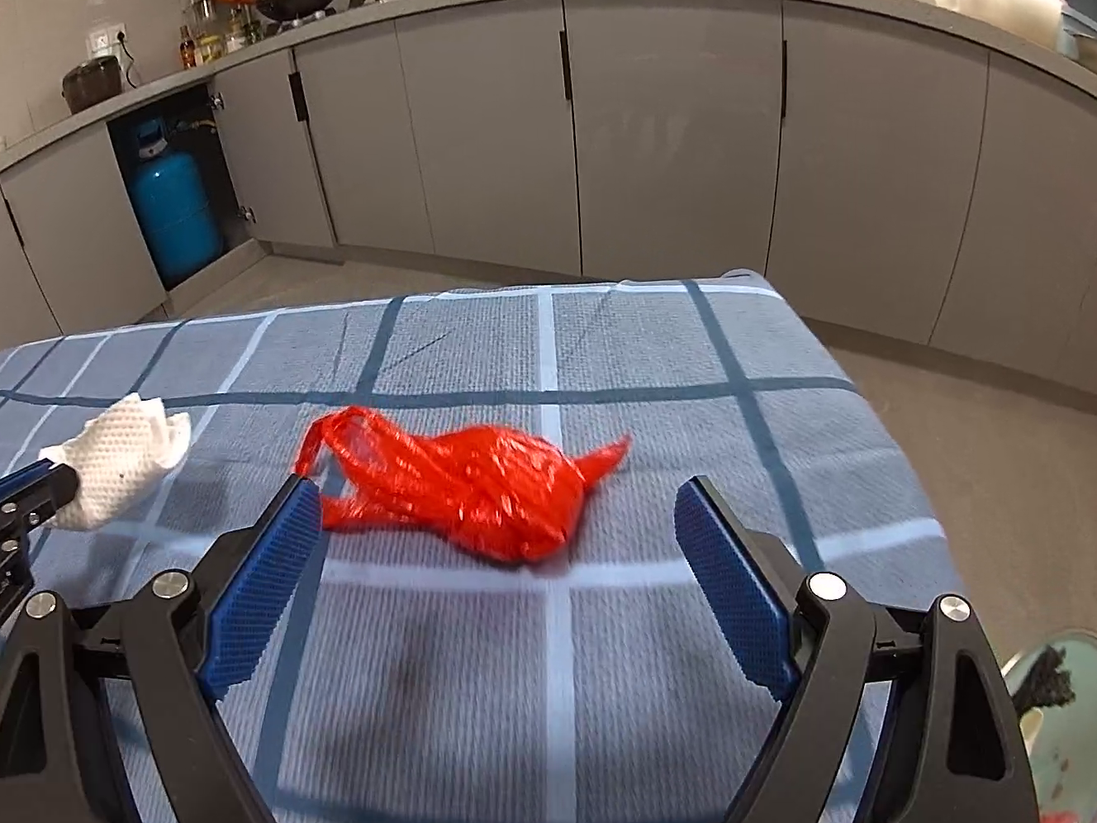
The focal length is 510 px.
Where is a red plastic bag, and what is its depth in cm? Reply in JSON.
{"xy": [496, 492], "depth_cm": 18.6}
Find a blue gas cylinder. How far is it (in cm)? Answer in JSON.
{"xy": [166, 193], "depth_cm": 143.6}
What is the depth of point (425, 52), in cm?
102.4
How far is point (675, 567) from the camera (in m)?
0.178
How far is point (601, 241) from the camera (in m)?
1.109
